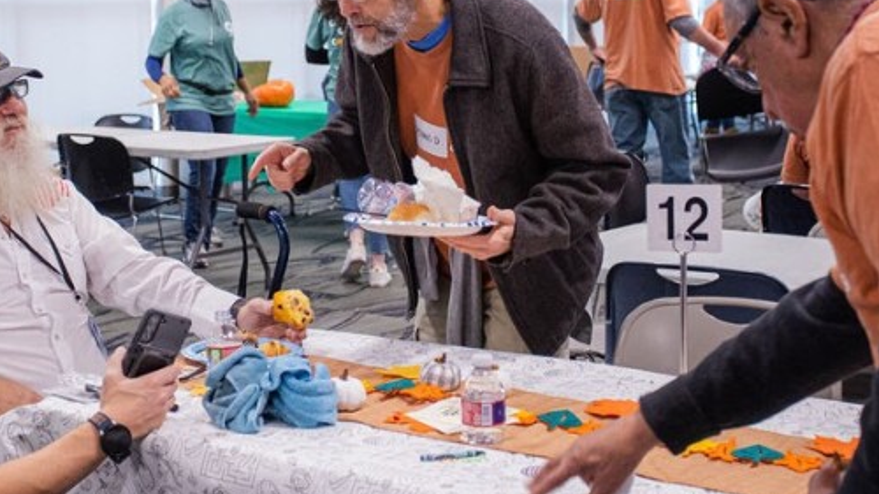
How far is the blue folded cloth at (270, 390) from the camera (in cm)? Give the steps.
Edges: (203, 396), (335, 388)
Physical span ≈ 20.5 cm
Apparent span = √((335 - 203)² + (396 - 388)²) = 132 px
Focal length ≈ 1410 px
Depth = focal length × physical span / apparent span = 1410 × 20.5 / 132 = 219.0 cm
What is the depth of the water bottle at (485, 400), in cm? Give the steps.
Edges: (482, 358), (482, 444)
Physical span ≈ 12.8 cm
Apparent span = 444 - 358 = 86 px
Depth = focal length × physical span / apparent span = 1410 × 12.8 / 86 = 209.9 cm
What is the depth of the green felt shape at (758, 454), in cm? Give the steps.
Edges: (731, 454), (784, 454)
Physical span ≈ 7.1 cm
Apparent span = 784 - 731 = 53 px
Depth = focal length × physical span / apparent span = 1410 × 7.1 / 53 = 188.9 cm
